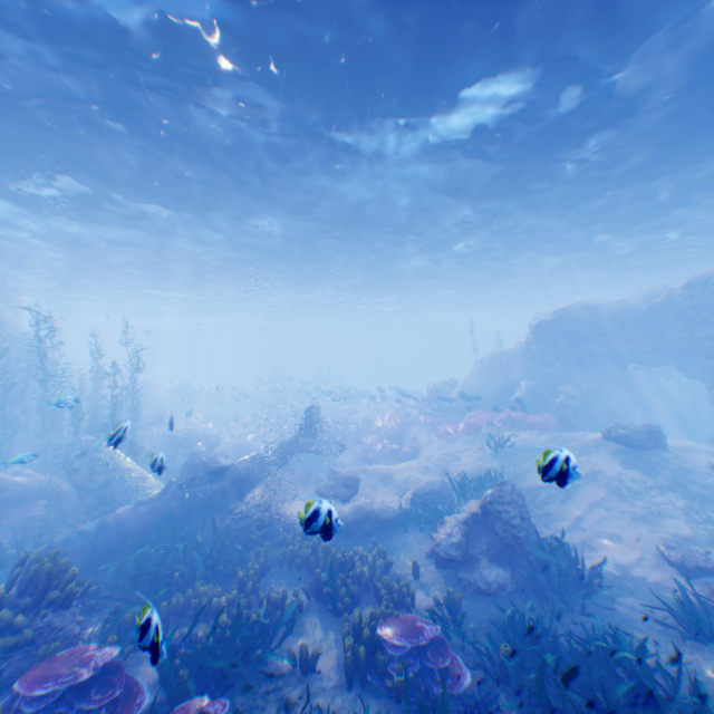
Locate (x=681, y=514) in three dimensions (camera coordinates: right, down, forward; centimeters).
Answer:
(960, 468, 1058)

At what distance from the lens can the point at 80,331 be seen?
73750 mm

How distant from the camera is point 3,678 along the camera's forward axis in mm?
5605

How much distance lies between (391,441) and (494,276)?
17.5m

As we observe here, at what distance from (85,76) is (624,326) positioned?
24569 mm

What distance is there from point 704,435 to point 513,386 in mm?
14207

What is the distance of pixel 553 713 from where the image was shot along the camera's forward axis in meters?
5.04

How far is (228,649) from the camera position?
6062 millimetres

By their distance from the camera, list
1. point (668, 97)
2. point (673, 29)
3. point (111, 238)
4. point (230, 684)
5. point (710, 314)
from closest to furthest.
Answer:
point (230, 684)
point (673, 29)
point (668, 97)
point (710, 314)
point (111, 238)

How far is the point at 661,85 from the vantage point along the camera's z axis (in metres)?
9.47

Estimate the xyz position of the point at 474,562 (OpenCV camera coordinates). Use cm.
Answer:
(299, 523, 906)

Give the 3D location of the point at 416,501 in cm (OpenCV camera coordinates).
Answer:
(210, 509, 1258)

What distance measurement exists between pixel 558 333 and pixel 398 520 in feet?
50.8

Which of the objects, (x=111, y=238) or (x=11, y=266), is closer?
(x=111, y=238)

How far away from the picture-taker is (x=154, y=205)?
52.8 ft

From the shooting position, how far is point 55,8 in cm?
716

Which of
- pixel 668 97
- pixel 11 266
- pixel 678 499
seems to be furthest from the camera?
pixel 11 266

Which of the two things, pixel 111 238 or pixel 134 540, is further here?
pixel 111 238

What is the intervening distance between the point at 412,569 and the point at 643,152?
15.8m

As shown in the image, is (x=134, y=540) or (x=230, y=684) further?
(x=134, y=540)

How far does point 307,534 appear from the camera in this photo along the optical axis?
1051cm

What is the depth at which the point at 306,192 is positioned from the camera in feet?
49.5

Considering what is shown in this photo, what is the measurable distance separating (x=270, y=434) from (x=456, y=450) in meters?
14.3
